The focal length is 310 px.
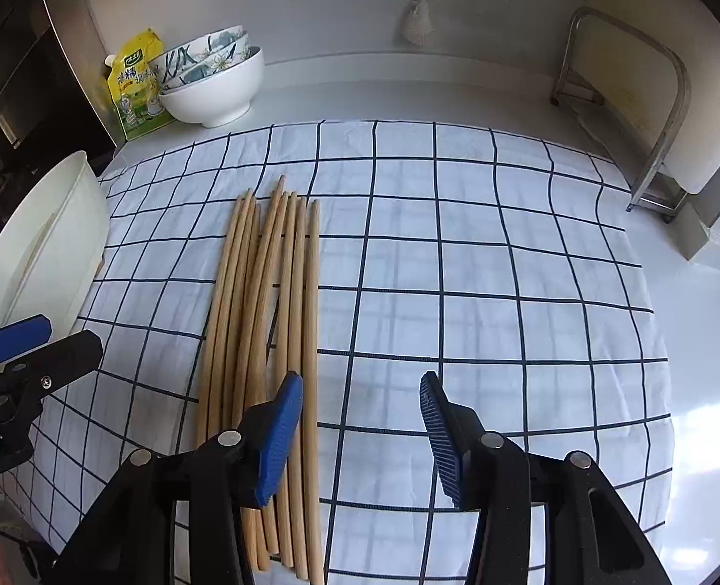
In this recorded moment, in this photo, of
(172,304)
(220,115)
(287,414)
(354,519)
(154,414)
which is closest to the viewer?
(287,414)

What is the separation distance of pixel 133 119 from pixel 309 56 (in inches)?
11.89

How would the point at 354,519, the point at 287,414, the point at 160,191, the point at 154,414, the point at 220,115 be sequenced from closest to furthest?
the point at 287,414
the point at 354,519
the point at 154,414
the point at 160,191
the point at 220,115

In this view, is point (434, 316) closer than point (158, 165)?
Yes

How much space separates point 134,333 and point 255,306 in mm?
106

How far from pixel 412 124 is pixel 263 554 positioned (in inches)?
11.89

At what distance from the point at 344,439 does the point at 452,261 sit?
0.120 metres

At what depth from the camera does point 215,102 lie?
263 millimetres

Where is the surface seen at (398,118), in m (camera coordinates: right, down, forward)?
(0.039, -0.182, 0.281)

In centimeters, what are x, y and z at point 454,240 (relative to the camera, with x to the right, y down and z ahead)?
(6.1, -3.4, 19.1)

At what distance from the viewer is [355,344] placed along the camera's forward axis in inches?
6.39

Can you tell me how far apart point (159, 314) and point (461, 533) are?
0.228 m

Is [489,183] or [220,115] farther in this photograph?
[220,115]

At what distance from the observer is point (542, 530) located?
0.324 feet

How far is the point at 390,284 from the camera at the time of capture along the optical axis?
17.8 cm

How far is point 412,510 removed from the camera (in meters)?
0.117

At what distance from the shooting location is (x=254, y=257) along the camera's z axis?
0.627 feet

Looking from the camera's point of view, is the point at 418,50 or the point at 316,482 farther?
the point at 418,50

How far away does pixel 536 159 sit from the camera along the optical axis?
0.193 meters

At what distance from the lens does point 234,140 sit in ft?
0.821

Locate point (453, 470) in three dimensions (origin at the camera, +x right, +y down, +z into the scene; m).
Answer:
(0.026, 0.049, 0.071)

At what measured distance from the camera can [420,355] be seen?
0.512 feet

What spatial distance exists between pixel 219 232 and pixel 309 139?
0.107 m
